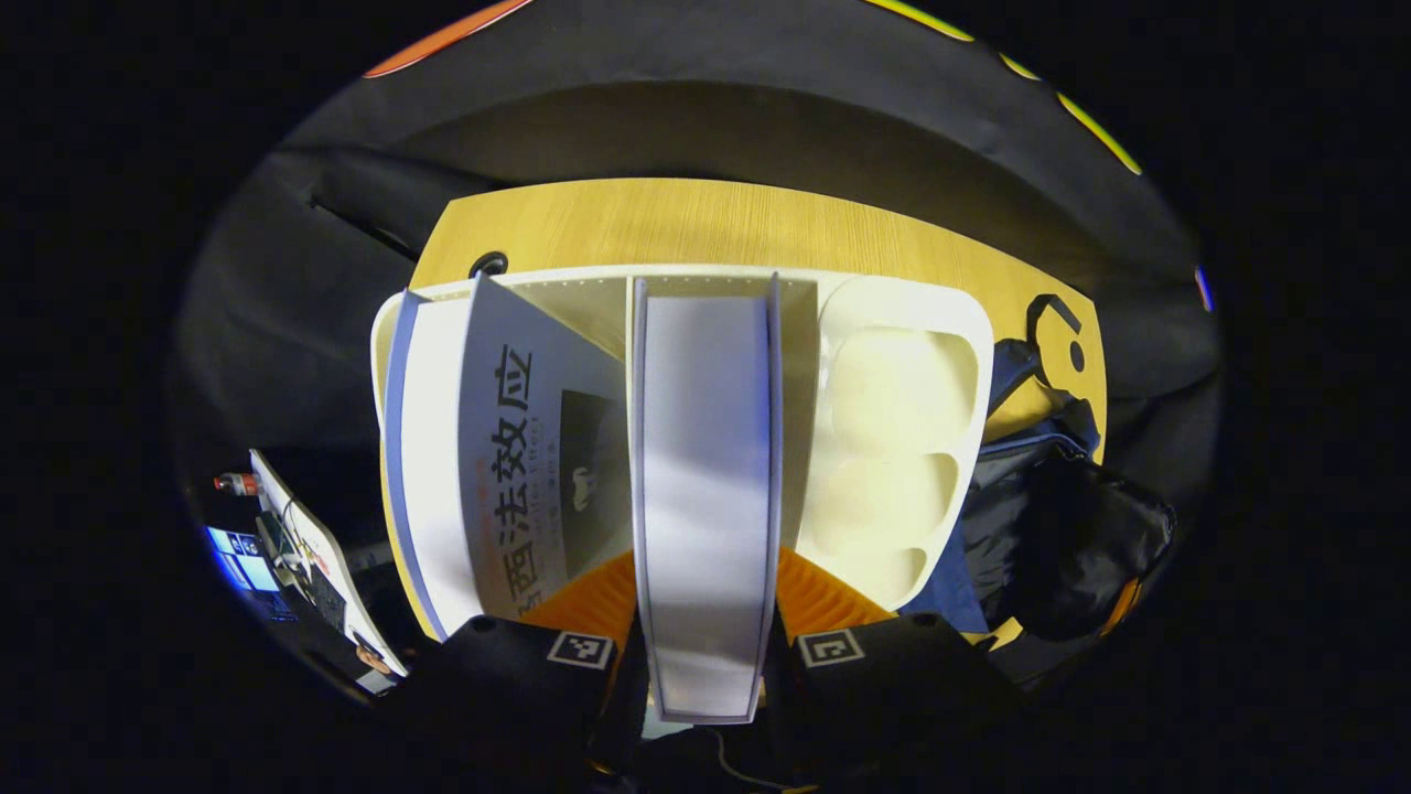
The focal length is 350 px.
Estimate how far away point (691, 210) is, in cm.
32.4
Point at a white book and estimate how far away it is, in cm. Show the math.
Pixel: (702, 354)
Edges: (633, 501), (778, 499)
Size in the image = sqrt((778 - 633)^2 + (501 - 499)^2) = 145 px
Actual size ≈ 4.0 cm
Depth = focal length * actual size / size in the image = 350 * 4.0 / 145 = 9.7 cm
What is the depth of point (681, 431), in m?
0.09
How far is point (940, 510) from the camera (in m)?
0.16
